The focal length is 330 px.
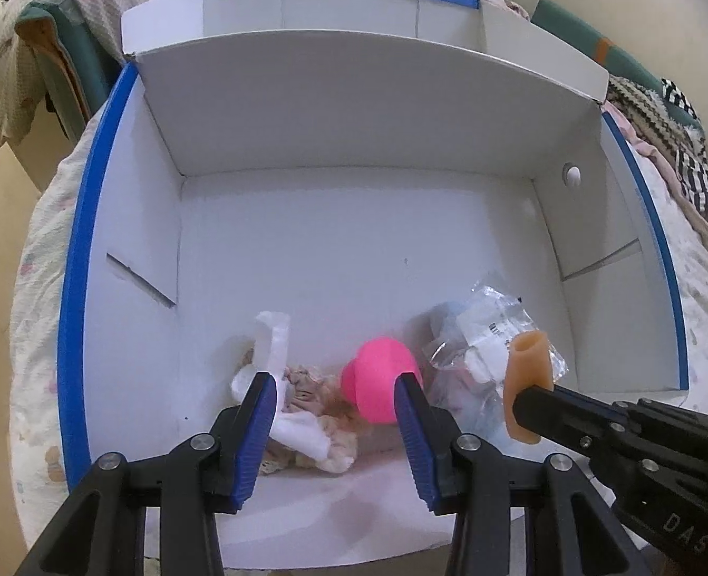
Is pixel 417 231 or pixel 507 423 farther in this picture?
pixel 417 231

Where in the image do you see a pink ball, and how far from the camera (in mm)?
(381, 378), 157 mm

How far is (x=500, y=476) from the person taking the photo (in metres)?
0.063

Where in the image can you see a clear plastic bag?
(486, 336)

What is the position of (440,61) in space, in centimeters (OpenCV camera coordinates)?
(5.4, -13.5, 15.6)

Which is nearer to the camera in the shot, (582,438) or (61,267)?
(582,438)

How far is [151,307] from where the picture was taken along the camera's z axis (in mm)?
157

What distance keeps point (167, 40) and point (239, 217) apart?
16.0 cm

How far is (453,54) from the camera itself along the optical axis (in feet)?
0.491

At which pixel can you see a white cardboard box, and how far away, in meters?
[338, 230], 0.232 meters

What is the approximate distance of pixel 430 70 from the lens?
0.163 metres

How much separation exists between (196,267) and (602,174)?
1.058ft

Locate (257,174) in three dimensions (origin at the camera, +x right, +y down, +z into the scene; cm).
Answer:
(-7.4, -8.9, 23.5)

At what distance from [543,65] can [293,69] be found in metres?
0.262

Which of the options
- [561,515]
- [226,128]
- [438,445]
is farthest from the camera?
[226,128]

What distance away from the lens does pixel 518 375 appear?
121 millimetres

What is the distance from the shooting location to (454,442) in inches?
3.02

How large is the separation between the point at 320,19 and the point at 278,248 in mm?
287

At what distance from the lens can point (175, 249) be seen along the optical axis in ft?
0.675

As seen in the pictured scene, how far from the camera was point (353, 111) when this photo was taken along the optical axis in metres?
0.192
